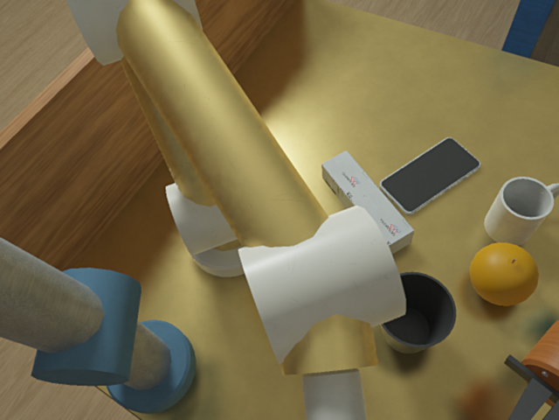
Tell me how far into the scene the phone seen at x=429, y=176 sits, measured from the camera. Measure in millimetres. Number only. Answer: 734
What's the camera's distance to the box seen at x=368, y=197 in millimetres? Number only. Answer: 690
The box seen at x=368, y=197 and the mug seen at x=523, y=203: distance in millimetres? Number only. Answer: 220
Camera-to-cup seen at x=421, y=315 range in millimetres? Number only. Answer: 634
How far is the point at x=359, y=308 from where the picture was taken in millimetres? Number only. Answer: 358
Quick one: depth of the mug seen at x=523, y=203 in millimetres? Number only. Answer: 675
